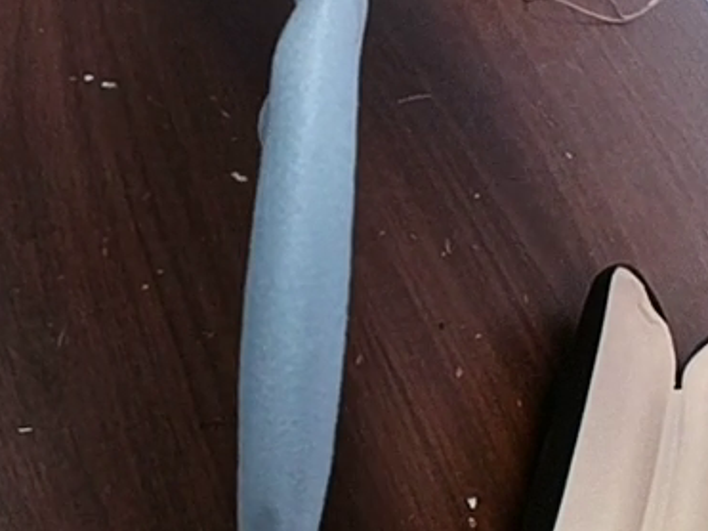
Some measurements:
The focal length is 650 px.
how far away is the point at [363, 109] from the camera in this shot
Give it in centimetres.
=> Roughly 23.1 cm from the viewpoint.
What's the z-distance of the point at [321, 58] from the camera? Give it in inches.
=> The camera is 3.9 in from the point at [321, 58].
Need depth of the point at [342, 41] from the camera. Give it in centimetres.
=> It's 10.3 cm away.
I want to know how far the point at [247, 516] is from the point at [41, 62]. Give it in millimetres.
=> Close to 156 mm.
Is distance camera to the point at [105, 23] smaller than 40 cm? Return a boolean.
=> true
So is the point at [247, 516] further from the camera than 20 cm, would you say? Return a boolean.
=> false
